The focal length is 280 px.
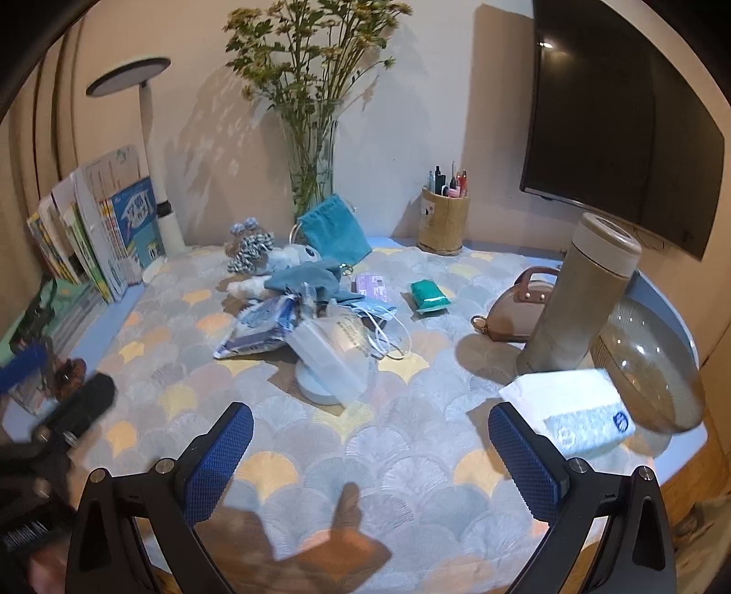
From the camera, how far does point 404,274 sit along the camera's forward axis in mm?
445

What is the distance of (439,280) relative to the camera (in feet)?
1.421

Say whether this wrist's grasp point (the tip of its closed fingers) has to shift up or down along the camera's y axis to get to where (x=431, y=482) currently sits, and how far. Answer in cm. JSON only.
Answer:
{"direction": "down", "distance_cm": 9.8}

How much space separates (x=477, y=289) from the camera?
0.417m

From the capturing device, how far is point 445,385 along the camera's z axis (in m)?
0.286

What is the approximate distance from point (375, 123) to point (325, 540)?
1.932 ft

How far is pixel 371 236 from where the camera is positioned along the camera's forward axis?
0.574 m

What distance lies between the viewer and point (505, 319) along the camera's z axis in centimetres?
31.6

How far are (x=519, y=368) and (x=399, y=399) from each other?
0.147 metres

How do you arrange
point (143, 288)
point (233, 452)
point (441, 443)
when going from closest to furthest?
point (233, 452), point (441, 443), point (143, 288)

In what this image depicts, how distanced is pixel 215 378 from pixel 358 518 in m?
0.216

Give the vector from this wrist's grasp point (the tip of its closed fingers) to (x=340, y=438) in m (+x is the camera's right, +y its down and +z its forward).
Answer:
(-0.027, 0.069, 0.111)

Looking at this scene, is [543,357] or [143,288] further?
[143,288]

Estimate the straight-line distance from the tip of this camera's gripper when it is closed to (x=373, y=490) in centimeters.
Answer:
12.6

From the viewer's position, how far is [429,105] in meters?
0.391

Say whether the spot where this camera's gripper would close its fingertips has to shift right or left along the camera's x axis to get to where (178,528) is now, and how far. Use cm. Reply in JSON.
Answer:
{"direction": "left", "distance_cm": 4.5}

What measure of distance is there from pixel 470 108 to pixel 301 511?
64.1 cm

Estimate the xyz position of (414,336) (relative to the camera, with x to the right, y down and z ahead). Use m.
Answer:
(0.057, 0.017, 0.342)

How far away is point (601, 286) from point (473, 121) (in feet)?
1.380

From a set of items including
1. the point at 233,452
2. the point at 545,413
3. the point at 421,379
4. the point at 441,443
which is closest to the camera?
the point at 233,452

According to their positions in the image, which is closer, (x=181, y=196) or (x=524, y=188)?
(x=524, y=188)

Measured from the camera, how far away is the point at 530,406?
0.203m

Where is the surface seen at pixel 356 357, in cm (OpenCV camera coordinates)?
(-1.1, 3.2, 25.5)

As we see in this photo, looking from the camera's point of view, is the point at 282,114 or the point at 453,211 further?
the point at 453,211

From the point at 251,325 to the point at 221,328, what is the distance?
0.323ft

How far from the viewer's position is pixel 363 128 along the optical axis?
1.389ft

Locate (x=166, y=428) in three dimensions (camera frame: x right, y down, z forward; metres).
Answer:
(-0.214, 0.111, 0.227)
